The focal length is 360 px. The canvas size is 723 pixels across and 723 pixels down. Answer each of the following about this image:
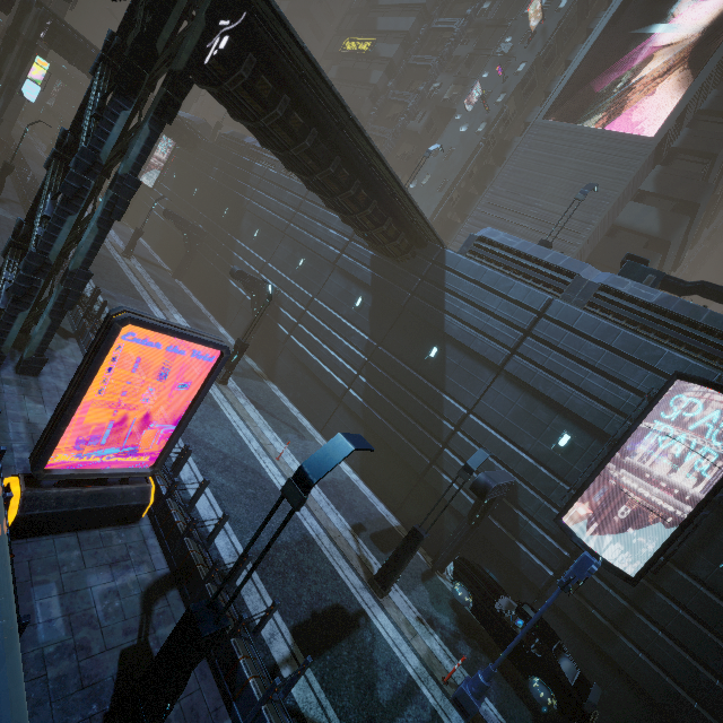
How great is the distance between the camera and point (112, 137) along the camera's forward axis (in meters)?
9.19

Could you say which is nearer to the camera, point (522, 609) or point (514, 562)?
point (522, 609)

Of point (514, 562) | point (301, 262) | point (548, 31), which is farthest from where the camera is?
point (548, 31)

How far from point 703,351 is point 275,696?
16.1 m

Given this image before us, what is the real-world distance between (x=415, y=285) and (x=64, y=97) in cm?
9786

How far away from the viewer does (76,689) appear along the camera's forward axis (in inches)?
219

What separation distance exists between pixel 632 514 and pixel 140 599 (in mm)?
14624

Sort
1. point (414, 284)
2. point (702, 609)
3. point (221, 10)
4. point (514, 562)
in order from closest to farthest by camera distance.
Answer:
point (221, 10)
point (702, 609)
point (514, 562)
point (414, 284)

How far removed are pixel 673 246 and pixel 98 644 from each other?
3692 centimetres

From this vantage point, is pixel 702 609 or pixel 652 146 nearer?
pixel 702 609

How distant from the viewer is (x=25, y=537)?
22.9 ft

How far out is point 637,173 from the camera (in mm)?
25141

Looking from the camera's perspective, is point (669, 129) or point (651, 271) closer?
point (651, 271)

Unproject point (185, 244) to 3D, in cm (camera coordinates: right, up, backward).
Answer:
(-1487, 990, -3059)

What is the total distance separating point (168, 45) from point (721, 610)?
2354cm

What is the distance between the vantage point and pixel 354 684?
834 centimetres

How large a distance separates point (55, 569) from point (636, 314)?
1877cm

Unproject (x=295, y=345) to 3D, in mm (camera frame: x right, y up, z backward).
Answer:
(-4116, 1020, -22516)

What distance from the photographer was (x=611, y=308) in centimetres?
1426

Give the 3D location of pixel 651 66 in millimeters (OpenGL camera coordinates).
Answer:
(31812, 32432, -39688)

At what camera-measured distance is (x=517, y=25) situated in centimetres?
3406

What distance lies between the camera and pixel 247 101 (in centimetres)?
1068

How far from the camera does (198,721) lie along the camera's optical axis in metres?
6.10
